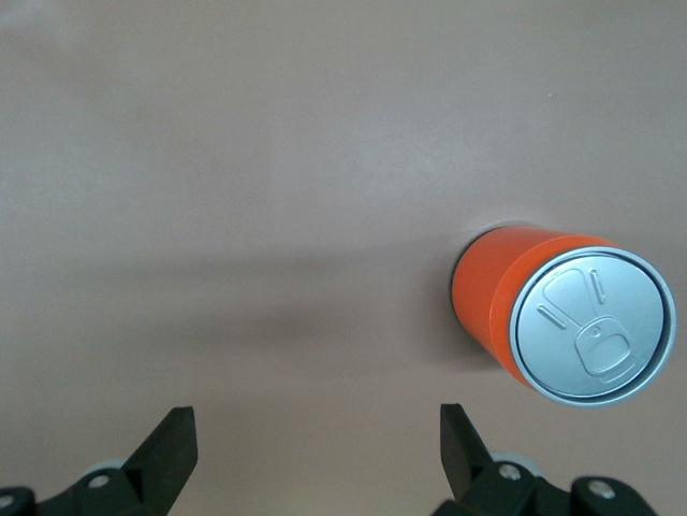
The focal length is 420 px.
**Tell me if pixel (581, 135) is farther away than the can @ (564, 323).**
Yes

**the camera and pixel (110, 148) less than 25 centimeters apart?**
No

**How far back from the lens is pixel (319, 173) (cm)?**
59.3 centimeters

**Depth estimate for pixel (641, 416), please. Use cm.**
64.2 centimeters

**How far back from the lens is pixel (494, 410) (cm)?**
64.4 centimeters

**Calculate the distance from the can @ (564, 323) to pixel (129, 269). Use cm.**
57.9 centimeters

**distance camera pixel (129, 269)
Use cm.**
61.5 centimeters

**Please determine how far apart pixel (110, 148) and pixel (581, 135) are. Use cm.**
67.0 centimeters

